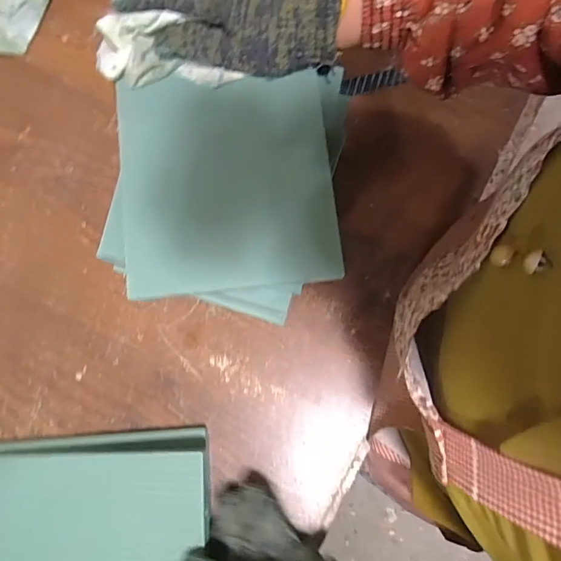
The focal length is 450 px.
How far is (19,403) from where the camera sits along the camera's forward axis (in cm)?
35.2

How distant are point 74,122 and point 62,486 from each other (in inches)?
11.72

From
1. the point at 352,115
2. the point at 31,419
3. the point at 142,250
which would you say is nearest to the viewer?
the point at 142,250

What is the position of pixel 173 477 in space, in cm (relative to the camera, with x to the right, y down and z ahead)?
(-7.3, 13.3, 30.4)

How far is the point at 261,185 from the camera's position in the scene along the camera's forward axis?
1.001 ft

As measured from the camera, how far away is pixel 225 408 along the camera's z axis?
1.158 feet

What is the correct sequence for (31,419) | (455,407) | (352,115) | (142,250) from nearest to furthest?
1. (455,407)
2. (142,250)
3. (31,419)
4. (352,115)

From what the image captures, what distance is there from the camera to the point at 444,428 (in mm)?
214

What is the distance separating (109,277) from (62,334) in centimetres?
5.8

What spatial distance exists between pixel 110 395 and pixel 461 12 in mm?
364

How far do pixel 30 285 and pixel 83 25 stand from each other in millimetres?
248

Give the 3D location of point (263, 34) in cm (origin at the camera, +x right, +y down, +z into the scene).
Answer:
(-1.1, -15.5, 28.3)

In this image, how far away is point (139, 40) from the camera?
11.98 inches

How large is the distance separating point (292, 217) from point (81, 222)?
0.627 ft

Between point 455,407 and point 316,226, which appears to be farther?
point 316,226

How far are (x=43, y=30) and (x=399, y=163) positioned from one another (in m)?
0.347

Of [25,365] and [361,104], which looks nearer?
[25,365]

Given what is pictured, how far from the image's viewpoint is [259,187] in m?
0.305

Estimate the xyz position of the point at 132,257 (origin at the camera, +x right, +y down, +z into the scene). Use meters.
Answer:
(-0.097, -0.015, 0.294)

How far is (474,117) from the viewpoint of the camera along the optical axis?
40.1 cm

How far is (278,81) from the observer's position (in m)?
0.322

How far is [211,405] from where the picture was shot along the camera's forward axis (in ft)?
1.159

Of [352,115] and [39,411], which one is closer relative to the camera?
[39,411]
